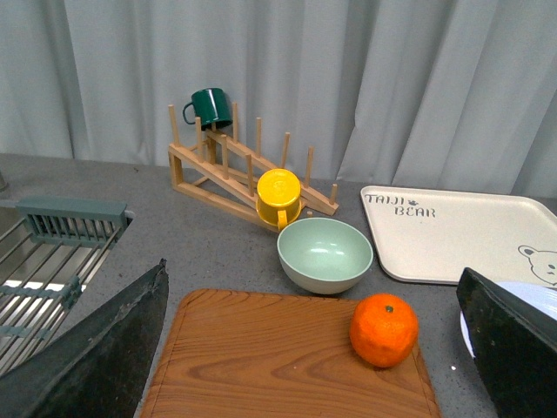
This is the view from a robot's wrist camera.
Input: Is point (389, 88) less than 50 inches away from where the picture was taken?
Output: yes
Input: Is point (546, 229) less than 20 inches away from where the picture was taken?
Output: no
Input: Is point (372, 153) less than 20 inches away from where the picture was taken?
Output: no
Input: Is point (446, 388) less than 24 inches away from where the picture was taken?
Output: yes
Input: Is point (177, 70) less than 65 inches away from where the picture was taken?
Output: yes
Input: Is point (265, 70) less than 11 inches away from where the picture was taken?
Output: no
